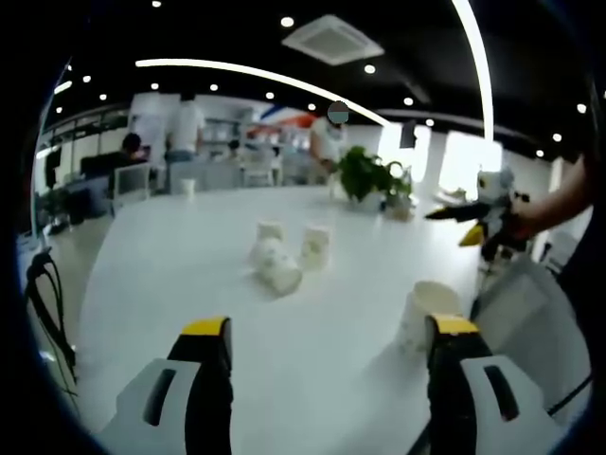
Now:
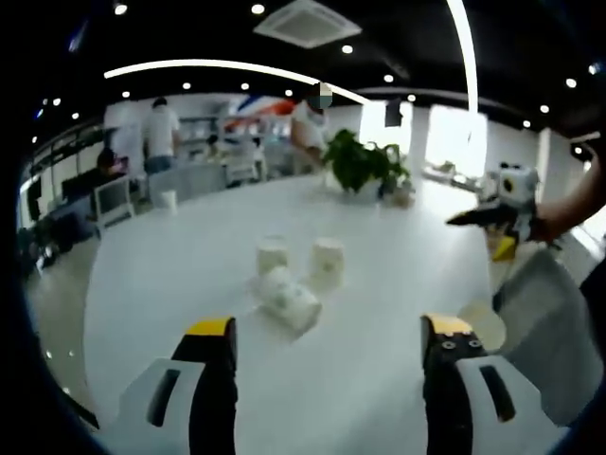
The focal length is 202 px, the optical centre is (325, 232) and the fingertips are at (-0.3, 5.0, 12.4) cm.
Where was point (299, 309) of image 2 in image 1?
[282, 271]
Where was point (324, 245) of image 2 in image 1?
[314, 228]
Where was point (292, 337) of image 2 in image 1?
[274, 296]
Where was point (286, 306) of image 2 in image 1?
[272, 267]
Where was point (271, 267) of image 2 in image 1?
[266, 237]
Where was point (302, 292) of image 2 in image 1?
[287, 258]
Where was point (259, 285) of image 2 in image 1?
[254, 254]
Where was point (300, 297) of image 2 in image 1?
[284, 261]
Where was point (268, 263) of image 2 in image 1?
[265, 234]
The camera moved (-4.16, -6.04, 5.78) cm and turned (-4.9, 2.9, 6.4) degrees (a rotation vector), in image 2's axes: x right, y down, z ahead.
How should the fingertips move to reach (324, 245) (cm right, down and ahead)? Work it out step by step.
Same point in image 1: (314, 228)
Lens distortion: small
With the camera's turn undone = (314, 228) rotated by (4.9, -2.9, -6.4) degrees = (302, 212)
Parallax in y = 212 - 245 = -33 px
Pixels from centre = 212 - 232 = -20 px
Depth = (focal length * move down - pixels from centre * move ahead) / parallax = (202 * (-6.04) - (-20) * 5.78) / (-33) = (-1220.08 - (-115.6)) / (-33) = -1104.48 / (-33) = 33.5 cm
Right of the camera = (x - centre x) * depth / focal length = (324 - 325) * 33.5 / 202 = -0.2 cm
Down from the camera = (y - centre y) * depth / focal length = (245 - 232) * 33.5 / 202 = 2.2 cm
From the fingertips = (right, down, depth) - fingertips = (-0.2, 2.2, 33.5) - (-0.3, 5.0, 12.4) = (0.1, -2.8, 21.1) cm
Between the fingers? no
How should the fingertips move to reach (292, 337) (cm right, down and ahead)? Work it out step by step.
Same point in image 1: (274, 296)
Lens distortion: too large to triangulate
Depth ~ 26.0 cm
Right of the camera ~ -4.8 cm
Down from the camera ~ 15.1 cm
From the fingertips = (right, down, depth) - fingertips = (-4.8, 15.1, 26.0) - (-0.3, 5.0, 12.4) = (-4.5, 10.1, 13.6) cm
Between the fingers? no
